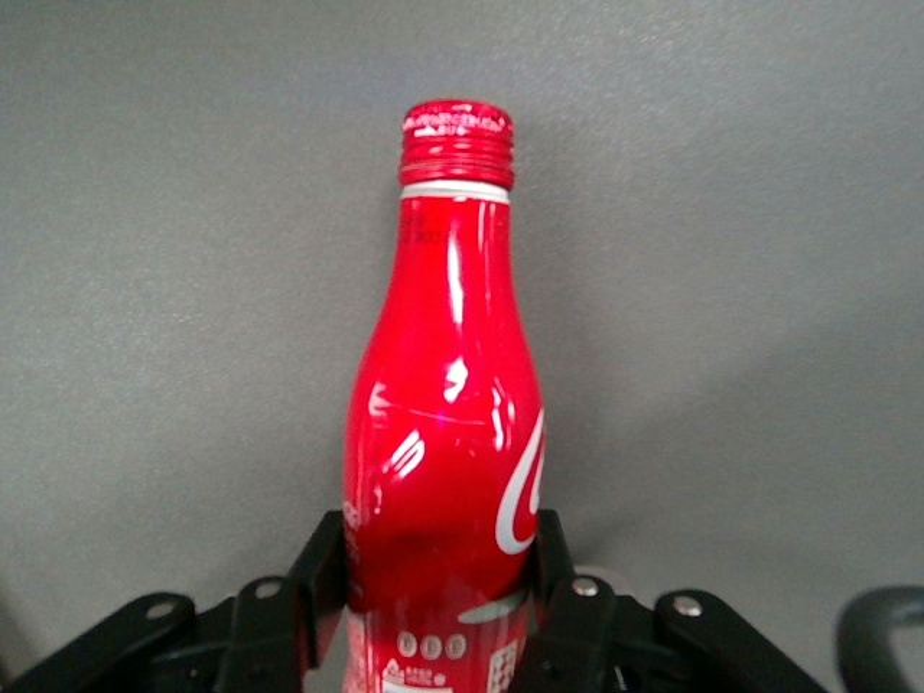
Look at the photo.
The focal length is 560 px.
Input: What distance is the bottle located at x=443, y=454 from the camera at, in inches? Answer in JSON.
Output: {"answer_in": 5}
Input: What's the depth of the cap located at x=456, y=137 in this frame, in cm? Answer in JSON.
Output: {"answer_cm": 12}
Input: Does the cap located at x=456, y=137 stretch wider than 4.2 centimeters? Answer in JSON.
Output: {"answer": false}
